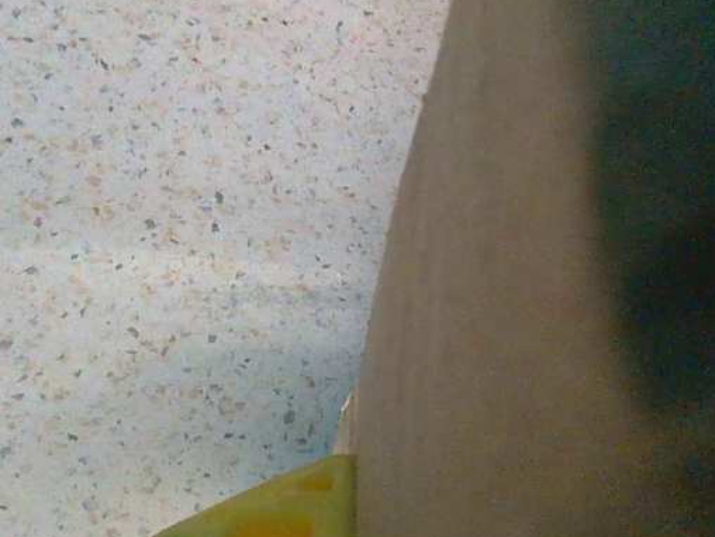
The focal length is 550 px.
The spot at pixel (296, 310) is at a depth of 21 cm.
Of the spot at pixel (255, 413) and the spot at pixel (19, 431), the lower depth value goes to the spot at pixel (19, 431).
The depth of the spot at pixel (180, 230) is 19 cm.
